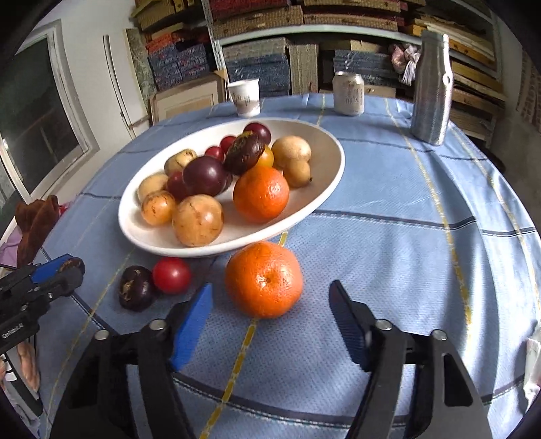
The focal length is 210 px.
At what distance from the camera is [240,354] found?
11.5cm

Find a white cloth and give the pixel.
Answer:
(532, 368)

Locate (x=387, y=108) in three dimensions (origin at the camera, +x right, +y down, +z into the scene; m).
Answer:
(0.274, -0.288, 0.376)

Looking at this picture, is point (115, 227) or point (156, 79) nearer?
point (115, 227)

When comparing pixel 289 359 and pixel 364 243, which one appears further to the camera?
pixel 364 243

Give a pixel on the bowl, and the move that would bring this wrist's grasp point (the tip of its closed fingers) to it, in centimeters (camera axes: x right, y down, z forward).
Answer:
(324, 188), offset (4.0, -6.8, 2.7)

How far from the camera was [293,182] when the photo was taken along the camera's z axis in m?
0.191

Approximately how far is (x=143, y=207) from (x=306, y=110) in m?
0.388

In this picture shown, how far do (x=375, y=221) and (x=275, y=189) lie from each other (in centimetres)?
9.5

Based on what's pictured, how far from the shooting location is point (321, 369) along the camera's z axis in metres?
0.101

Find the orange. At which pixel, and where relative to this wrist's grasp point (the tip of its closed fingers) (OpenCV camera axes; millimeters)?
(264, 278), offset (-5, -11, -20)

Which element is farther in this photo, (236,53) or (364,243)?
(236,53)

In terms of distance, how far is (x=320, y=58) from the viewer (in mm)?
928

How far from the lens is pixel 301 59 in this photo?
35.84 inches

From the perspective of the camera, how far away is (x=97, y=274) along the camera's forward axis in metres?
0.175

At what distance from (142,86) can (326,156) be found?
1685mm

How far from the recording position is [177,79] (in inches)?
44.37

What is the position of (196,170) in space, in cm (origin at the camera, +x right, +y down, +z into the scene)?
(-6.3, -5.0, 16.1)

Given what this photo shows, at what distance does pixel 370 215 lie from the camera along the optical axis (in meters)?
0.175

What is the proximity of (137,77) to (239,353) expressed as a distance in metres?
1.787
